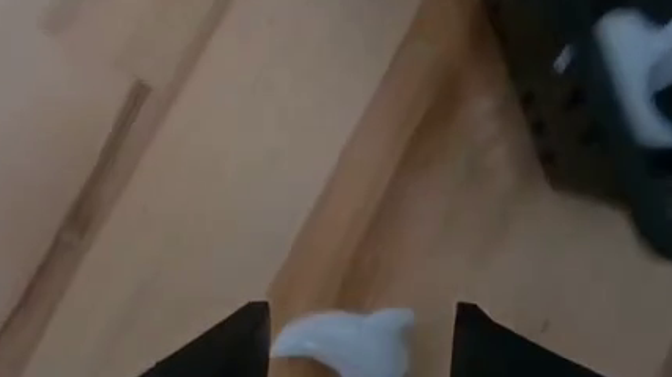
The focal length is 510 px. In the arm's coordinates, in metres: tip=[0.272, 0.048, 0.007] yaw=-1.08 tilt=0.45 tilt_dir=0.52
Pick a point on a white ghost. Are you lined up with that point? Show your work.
White ghost: pixel (353, 341)
Where the gripper would land: (360, 329)
Error right in the picture ≈ -0.001 m
Error up in the picture ≈ -0.003 m
Picture right, in the arm's axes = (cos(yaw), sin(yaw)) = (cos(-1.08), sin(-1.08)) = (0.471, -0.882)
Picture up, in the arm's axes = (-sin(yaw), cos(yaw)) = (0.882, 0.471)
Move = error right · picture right + error up · picture up = -0.001 · (0.471, -0.882) + (-0.003) · (0.882, 0.471) = (-0.003, -0.001) m
Target = tip + move = (0.272, 0.048) + (-0.003, -0.001) = (0.269, 0.047) m
Length of the move = √((-0.003)² + (-0.001)²) = 0.003 m
Lined up (within 0.02 m)? 0.003 < 0.02, so yes
